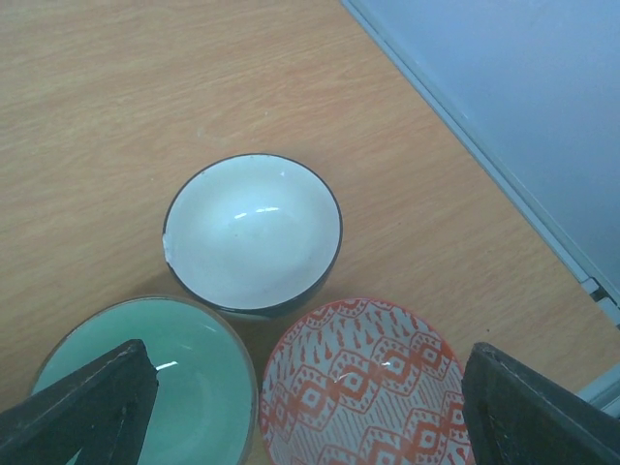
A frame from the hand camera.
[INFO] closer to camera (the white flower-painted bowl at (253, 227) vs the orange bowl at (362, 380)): The orange bowl.
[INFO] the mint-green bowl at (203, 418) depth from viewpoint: 22.5 cm.
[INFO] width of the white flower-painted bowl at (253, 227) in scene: 11.1 cm.
